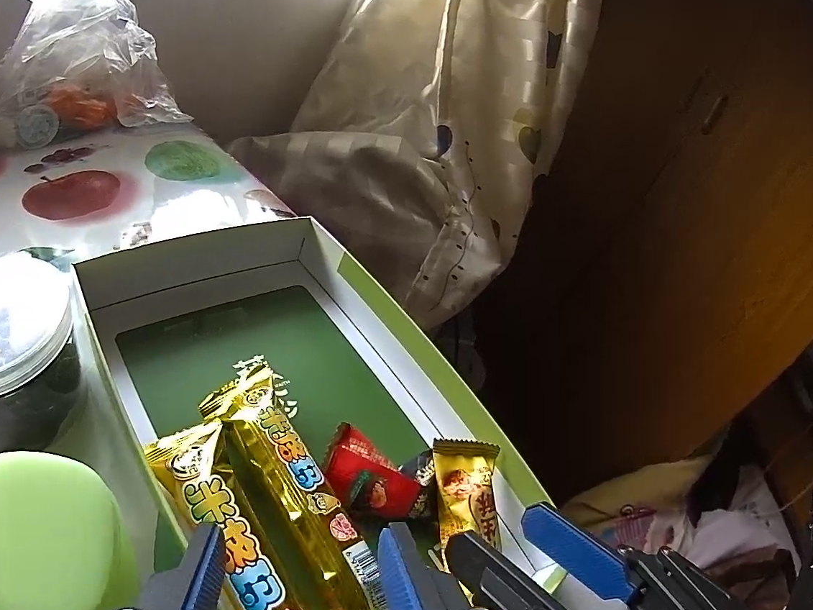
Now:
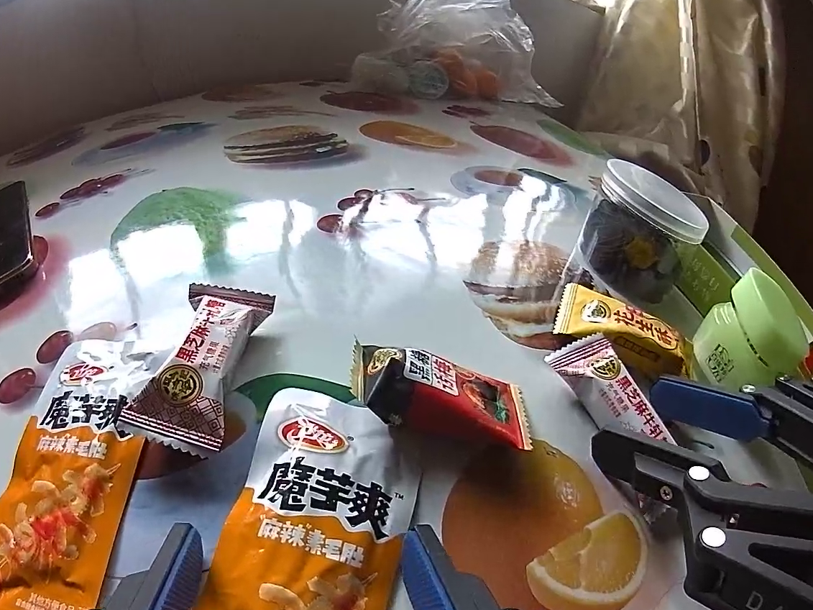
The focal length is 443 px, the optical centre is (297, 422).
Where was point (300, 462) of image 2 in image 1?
out of view
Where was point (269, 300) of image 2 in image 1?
out of view
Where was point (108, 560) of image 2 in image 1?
out of view
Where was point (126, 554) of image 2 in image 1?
out of view
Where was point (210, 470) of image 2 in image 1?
out of view
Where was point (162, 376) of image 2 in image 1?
out of view
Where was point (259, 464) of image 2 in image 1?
out of view
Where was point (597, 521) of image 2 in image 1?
out of view
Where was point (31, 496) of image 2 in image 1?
out of view
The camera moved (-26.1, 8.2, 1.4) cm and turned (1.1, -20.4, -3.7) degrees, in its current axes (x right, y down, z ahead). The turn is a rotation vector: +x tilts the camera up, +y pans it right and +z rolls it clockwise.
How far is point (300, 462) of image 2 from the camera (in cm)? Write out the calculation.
Match in image 1: out of view, so can't triangulate
Estimated depth ≈ 13.2 cm
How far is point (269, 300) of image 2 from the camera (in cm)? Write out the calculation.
Match in image 1: out of view, so can't triangulate
Estimated depth ≈ 17.1 cm
